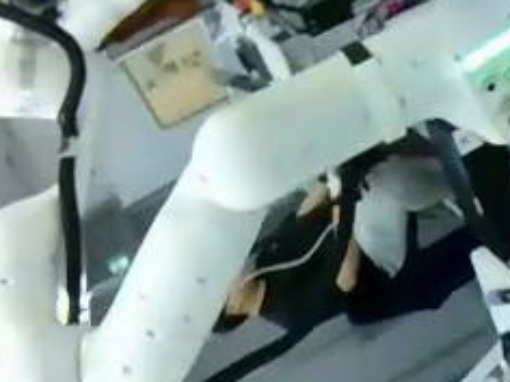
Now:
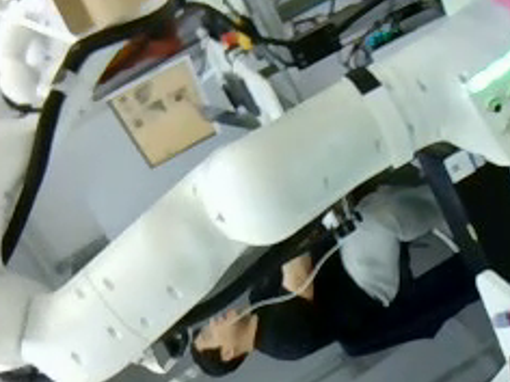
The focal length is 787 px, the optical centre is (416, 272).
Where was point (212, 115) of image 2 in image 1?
[224, 79]
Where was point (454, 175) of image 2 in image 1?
[462, 148]
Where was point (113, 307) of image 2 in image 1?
moved
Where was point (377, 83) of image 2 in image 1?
[369, 57]
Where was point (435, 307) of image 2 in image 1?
[441, 279]
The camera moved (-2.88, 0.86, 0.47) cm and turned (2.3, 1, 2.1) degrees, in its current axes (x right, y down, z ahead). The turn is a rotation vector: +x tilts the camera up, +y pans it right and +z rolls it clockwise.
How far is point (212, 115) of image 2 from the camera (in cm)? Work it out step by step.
Same point in image 1: (224, 79)
Lens distortion: too large to triangulate
Depth by eye: about 323.8 cm
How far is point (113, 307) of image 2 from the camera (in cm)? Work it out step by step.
Same point in image 1: it moved, so can't triangulate
Depth by eye: about 77.2 cm
